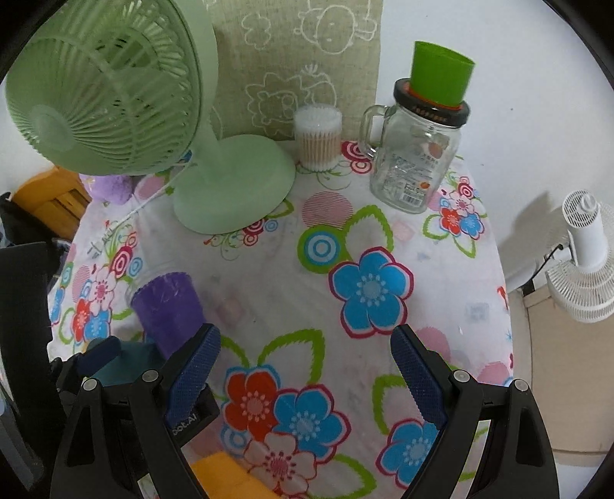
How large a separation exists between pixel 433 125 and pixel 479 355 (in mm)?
230

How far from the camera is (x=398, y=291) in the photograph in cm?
22.5

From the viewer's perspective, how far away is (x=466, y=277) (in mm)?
223

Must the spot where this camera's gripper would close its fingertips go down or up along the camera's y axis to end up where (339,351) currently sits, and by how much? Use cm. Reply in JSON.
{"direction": "down", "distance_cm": 4.5}

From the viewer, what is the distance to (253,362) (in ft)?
0.678

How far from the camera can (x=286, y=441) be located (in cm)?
17.2

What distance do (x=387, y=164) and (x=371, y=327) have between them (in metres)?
0.163

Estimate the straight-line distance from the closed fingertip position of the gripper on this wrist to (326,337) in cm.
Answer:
9.1

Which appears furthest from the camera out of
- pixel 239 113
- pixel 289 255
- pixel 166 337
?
pixel 239 113

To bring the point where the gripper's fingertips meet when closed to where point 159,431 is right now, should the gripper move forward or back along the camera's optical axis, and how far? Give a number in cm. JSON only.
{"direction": "back", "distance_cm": 8.5}

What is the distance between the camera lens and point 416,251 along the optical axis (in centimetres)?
24.2

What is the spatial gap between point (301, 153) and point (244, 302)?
0.198 meters

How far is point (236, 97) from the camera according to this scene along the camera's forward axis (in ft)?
0.885

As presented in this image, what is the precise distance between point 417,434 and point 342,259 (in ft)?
0.651

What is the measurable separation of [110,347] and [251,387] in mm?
139

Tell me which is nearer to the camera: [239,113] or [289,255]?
[289,255]

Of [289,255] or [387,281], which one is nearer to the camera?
[387,281]

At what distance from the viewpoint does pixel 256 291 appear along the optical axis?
23.6 centimetres

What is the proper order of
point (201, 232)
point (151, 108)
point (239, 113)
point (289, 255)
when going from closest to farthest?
1. point (151, 108)
2. point (289, 255)
3. point (201, 232)
4. point (239, 113)

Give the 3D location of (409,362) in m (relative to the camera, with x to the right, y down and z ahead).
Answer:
(0.047, 0.045, 0.092)

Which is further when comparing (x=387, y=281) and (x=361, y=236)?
(x=361, y=236)

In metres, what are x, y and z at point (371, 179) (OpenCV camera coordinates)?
(0.081, -0.102, 0.270)

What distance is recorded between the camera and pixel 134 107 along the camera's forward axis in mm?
80

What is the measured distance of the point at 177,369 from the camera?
0.246 ft

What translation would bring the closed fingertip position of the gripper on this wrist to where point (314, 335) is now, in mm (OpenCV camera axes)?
(8, 31, 85)

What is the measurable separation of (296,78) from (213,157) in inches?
6.06

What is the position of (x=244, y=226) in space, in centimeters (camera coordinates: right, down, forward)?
(-7.1, -4.3, 26.9)
